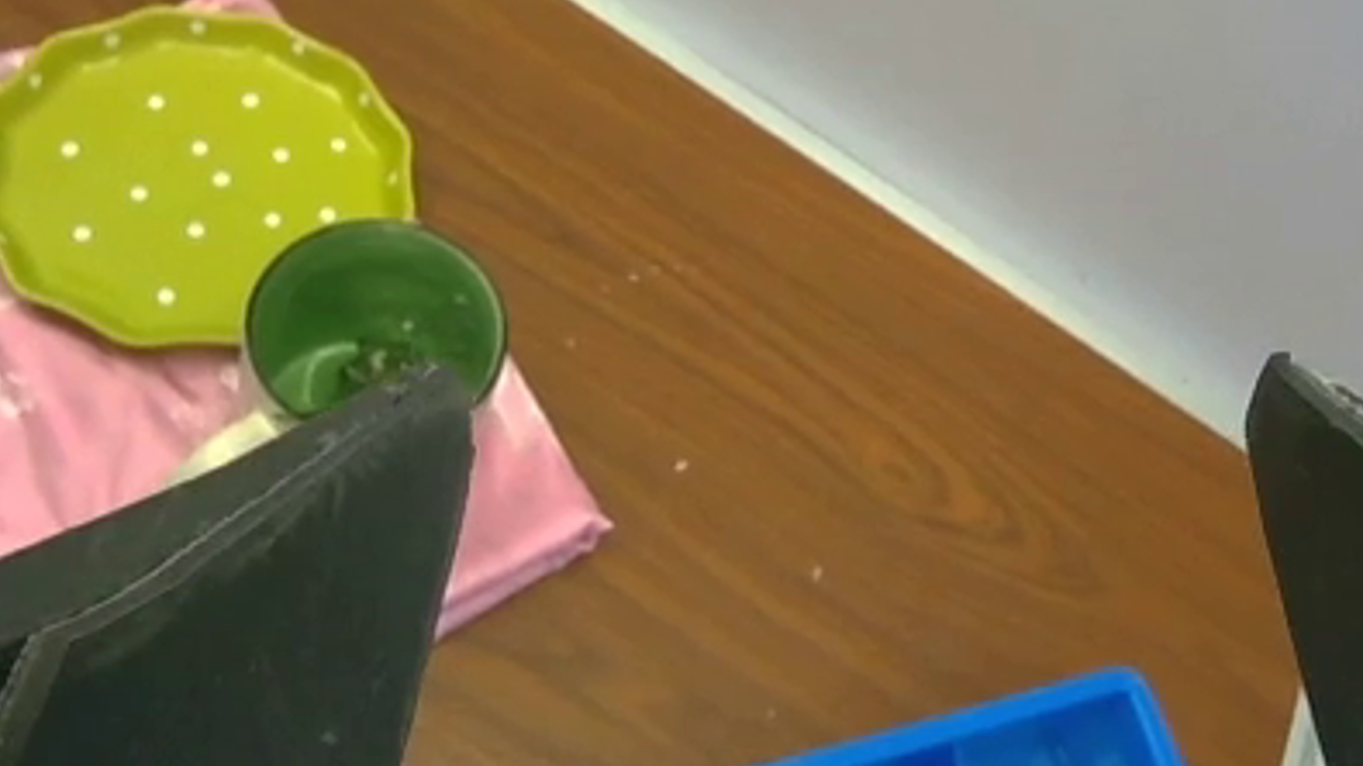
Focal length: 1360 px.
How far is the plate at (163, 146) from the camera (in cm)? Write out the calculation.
Actual size ≈ 19.1 cm
Edge pixels: (16, 284), (335, 48)
Apparent size = √((335 − 16)² + (284 − 48)²) = 397 px
Distance from the camera = focal length × actual size / apparent size = 1360 × 19.1 / 397 = 65.4 cm
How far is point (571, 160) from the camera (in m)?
0.766
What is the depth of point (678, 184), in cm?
78.5
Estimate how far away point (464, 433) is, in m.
0.145
